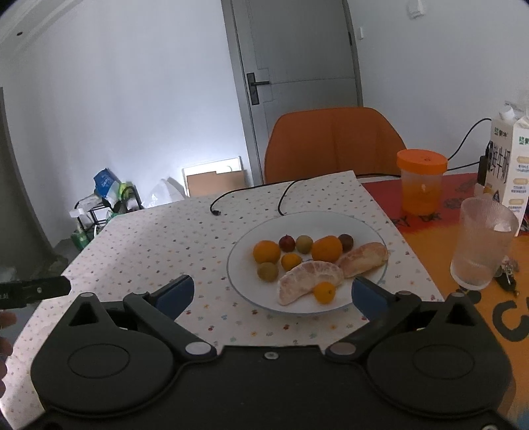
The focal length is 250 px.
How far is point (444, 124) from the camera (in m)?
0.785
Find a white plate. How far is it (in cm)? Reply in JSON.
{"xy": [314, 224], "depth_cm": 38.9}
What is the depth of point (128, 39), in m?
1.276
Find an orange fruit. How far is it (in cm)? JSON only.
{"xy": [327, 248], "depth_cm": 31.6}
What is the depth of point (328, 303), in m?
0.262
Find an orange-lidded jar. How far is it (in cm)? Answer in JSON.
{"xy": [423, 167], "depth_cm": 35.8}
